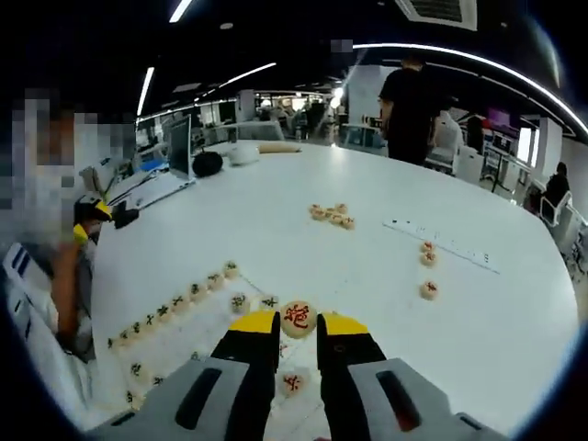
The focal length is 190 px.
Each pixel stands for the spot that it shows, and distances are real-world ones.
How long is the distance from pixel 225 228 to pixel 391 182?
517 millimetres

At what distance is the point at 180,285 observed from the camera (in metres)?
0.26

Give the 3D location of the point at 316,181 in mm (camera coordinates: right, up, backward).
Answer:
(61, 132, -596)

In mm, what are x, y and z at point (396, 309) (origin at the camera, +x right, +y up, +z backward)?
(129, -111, -212)

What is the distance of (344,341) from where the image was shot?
75 millimetres

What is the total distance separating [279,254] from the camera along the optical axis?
0.32 metres

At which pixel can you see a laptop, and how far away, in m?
(165,180), 0.705 m

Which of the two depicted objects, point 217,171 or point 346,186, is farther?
point 217,171

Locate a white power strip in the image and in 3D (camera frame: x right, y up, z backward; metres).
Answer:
(442, 244), at (0.286, -0.041, -0.304)

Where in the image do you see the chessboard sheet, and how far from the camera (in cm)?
(194,330), 19.7 cm

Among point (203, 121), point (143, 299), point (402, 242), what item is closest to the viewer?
point (143, 299)

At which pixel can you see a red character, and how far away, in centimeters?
[299, 316], 10.9 centimeters

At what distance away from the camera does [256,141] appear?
143.8cm

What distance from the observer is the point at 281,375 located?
156 millimetres

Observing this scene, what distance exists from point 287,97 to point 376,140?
3200 millimetres

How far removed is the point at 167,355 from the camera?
15.9cm

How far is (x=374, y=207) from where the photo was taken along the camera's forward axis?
0.44m

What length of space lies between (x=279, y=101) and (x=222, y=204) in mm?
5578

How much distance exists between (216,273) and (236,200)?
0.28m

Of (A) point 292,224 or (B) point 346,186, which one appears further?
(B) point 346,186

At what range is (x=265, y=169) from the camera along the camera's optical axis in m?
0.73
